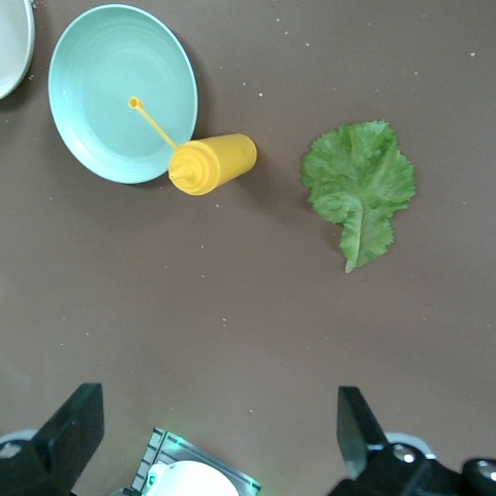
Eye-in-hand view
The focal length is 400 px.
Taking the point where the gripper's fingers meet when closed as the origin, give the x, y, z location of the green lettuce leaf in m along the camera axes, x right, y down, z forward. [0.131, -0.132, 0.282]
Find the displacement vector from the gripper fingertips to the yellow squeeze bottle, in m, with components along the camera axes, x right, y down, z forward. [-0.019, -0.135, 0.186]
